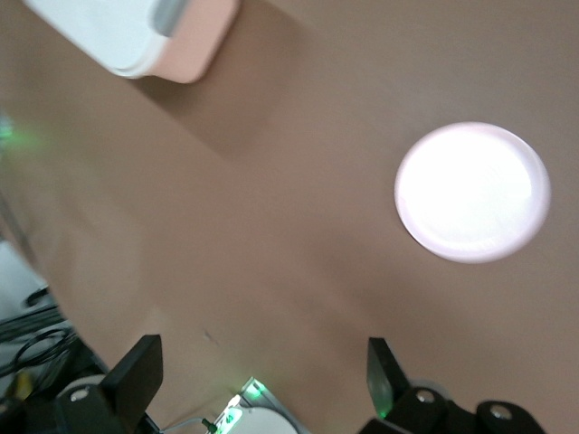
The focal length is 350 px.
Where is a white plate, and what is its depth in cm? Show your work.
Position in the image: (473, 190)
Edge pixels: (405, 159), (539, 226)
Size in the image = sqrt((539 - 405)**2 + (226 - 159)**2) = 150 px
Actual size ~ 19.2 cm
Distance = focal length * actual size / size in the image = 350 * 19.2 / 150 = 44.8 cm
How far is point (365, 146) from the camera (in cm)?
53.8
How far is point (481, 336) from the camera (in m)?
0.494
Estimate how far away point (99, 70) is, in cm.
73.4
